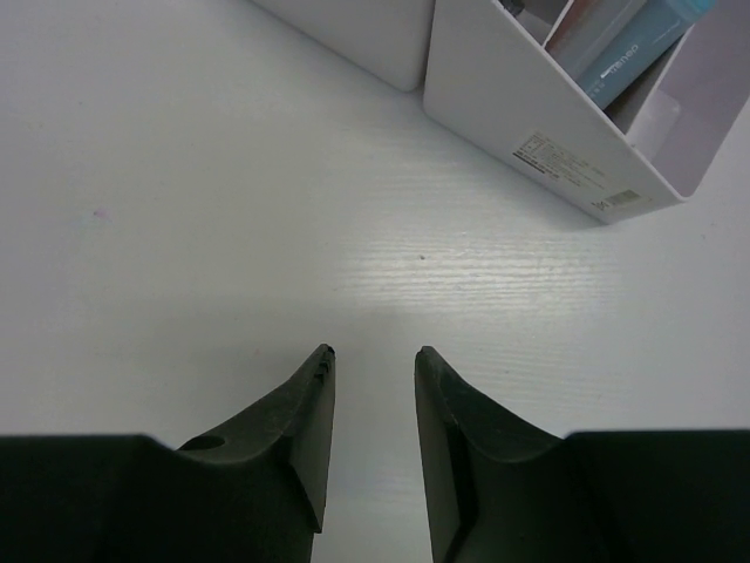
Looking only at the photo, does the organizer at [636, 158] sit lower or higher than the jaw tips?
Higher
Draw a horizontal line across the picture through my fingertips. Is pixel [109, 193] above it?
Yes
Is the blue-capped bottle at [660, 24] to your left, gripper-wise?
No
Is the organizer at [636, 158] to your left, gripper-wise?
No
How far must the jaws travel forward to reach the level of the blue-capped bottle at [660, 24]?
About 4.8 in
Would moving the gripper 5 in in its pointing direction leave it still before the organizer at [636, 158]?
No
